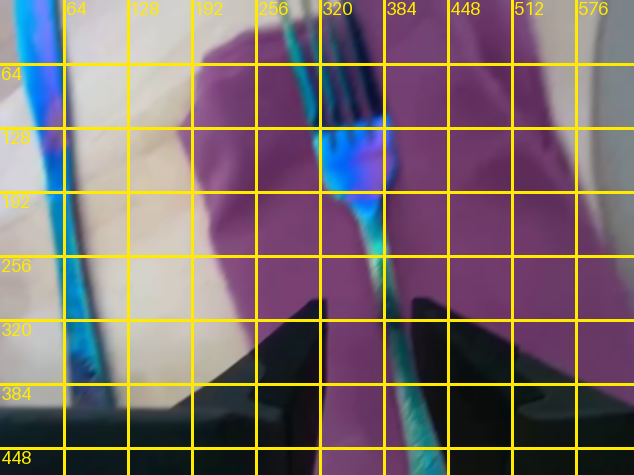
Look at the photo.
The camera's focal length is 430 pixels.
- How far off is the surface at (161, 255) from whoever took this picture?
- 17 centimetres.
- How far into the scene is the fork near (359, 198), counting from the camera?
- Its depth is about 14 centimetres.
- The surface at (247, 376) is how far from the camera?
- Looks like 6 centimetres.
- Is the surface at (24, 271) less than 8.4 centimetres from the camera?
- No
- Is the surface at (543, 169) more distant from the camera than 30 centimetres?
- No
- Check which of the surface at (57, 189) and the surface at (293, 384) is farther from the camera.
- It's the surface at (57, 189).
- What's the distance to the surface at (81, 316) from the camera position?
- That's 17 centimetres.
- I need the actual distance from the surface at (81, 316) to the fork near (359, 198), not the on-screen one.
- 12 centimetres or so.
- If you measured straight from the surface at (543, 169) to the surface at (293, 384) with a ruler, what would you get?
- The distance is about 11 centimetres.
